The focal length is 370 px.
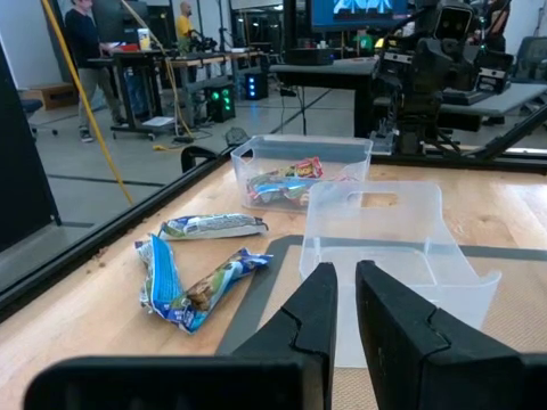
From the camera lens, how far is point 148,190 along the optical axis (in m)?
3.024

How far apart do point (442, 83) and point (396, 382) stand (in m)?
0.516

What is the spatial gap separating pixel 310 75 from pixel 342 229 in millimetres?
909

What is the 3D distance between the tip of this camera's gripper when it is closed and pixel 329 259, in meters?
0.318

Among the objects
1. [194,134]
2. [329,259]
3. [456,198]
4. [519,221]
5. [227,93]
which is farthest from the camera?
[227,93]

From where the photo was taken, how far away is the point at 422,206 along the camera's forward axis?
404 mm

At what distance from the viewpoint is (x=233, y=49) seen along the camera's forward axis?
4963 millimetres

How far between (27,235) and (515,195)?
102.84 inches

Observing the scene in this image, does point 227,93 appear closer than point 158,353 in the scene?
No

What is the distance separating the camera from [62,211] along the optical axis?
2769 millimetres

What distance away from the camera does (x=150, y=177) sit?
3332 millimetres

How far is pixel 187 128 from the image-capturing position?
4.789 meters

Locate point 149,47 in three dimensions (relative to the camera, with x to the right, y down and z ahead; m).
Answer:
(-1.222, -1.577, 3.814)

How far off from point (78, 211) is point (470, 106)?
104.67 inches

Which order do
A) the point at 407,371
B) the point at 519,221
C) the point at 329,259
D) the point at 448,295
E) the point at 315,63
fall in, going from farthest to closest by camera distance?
the point at 315,63 > the point at 519,221 > the point at 329,259 > the point at 448,295 > the point at 407,371

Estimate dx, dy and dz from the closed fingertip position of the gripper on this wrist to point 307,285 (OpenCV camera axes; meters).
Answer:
(-0.012, -0.001, -0.019)

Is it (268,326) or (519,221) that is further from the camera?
(519,221)

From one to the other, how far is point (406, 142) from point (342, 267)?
393 millimetres

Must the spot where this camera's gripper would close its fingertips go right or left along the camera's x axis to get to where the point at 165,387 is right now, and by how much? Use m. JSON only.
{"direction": "left", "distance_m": 0.031}

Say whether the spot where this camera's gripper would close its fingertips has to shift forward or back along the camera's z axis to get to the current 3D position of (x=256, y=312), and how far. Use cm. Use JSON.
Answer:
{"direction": "forward", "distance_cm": 23.7}

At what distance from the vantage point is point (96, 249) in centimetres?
46.2

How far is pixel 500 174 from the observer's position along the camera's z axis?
63.5cm

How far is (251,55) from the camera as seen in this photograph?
5159 mm

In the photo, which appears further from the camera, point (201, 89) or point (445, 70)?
point (201, 89)

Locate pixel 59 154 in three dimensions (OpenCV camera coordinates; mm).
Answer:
(-2230, -533, 4088)

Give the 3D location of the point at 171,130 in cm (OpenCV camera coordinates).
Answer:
(-125.0, -92.7, 472.6)

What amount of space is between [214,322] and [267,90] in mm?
5668
